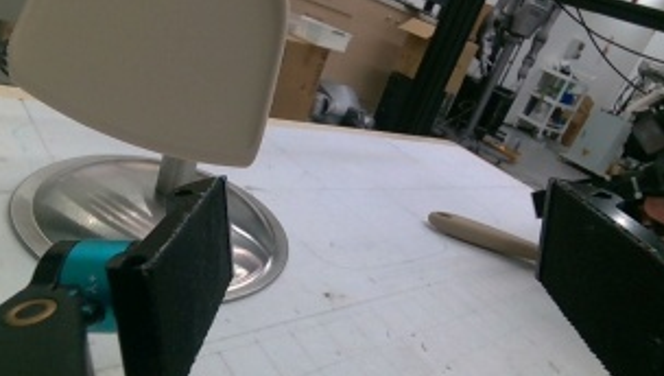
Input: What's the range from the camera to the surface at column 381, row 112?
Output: Somewhere near 3.23 m.
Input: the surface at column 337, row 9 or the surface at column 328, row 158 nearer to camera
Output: The surface at column 328, row 158, it seems.
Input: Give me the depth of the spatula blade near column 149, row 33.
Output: 0.20 m from the camera.
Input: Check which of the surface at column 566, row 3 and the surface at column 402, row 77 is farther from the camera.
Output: The surface at column 402, row 77 is further away.
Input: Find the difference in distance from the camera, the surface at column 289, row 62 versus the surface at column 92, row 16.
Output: 1.77 m.
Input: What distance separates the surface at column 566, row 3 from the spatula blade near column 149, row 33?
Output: Looks like 1.28 m.
